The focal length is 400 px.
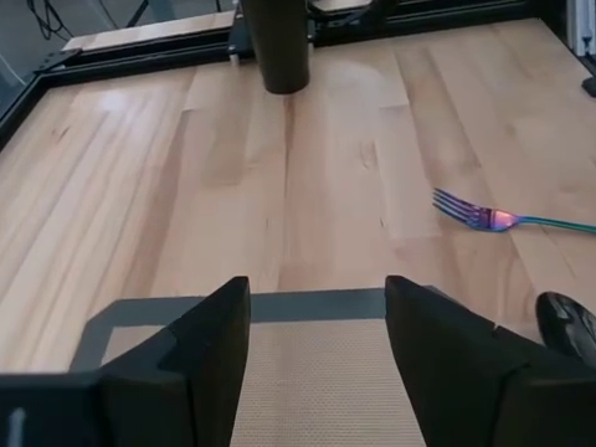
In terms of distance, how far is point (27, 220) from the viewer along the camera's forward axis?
41.7cm

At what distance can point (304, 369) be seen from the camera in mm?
276

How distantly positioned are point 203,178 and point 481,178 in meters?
0.273

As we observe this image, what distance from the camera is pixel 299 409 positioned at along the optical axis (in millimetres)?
259

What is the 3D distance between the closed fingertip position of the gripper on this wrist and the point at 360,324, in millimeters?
194

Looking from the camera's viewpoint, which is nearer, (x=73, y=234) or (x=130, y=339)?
(x=130, y=339)

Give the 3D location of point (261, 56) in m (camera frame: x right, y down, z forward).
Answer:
(-0.045, -0.202, 0.485)

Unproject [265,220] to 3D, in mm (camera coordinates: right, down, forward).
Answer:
(-31, -3, 371)

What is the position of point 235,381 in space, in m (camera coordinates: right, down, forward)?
(-0.014, 0.035, 0.088)

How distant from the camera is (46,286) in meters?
0.355

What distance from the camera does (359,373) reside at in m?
0.269

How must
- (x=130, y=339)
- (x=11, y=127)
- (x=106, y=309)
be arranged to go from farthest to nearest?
(x=11, y=127) > (x=106, y=309) > (x=130, y=339)

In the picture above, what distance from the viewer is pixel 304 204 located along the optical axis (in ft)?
1.245

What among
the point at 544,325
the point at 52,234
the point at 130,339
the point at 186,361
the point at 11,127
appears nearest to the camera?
the point at 186,361

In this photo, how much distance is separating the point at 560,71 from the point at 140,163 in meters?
0.490

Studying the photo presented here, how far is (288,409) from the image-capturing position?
25.9 cm

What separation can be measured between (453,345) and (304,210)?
0.999ft

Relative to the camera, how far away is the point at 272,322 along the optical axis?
0.302 metres

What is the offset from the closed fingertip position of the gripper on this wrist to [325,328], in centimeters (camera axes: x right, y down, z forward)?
(1.4, 5.6, 18.4)

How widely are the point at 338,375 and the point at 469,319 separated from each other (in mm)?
210

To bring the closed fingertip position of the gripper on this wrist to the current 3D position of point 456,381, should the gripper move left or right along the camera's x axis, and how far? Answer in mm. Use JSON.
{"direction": "right", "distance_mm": 22}

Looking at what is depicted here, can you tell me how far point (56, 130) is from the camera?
531 millimetres

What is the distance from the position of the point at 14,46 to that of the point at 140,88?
10.790ft

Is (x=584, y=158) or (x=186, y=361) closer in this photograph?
(x=186, y=361)

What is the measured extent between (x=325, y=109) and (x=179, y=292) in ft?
0.895

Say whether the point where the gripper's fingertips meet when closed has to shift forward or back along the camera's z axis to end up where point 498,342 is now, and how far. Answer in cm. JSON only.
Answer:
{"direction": "back", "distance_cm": 4.1}

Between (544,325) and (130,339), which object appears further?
(130,339)
